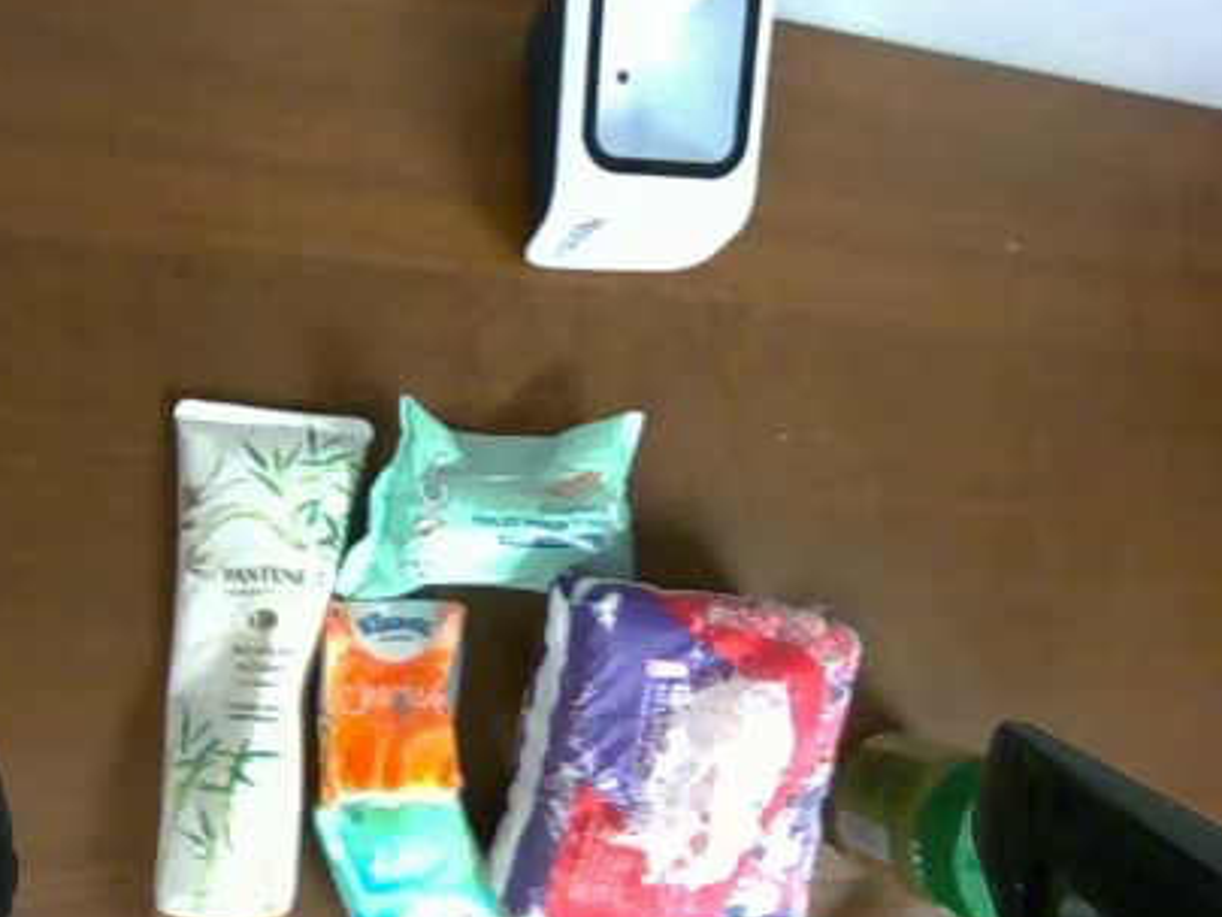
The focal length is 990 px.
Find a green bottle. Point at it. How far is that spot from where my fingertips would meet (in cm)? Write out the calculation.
Where the fingertips would meet: pixel (488, 786), depth ≈ 9.5 cm
Green bottle: pixel (908, 779), depth ≈ 41.5 cm
Ahead = object depth − fingertip depth = 41.5 − 9.5 = 32.0 cm
Right of the fingertips ≈ 17.5 cm
Down from the fingertips ≈ 11.1 cm
Straight-line distance = √(ahead² + right² + down²) = √(32.0² + 17.5² + 11.1²) = 38.1 cm
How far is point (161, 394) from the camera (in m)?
0.394
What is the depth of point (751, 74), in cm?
40.0
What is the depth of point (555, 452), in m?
0.415
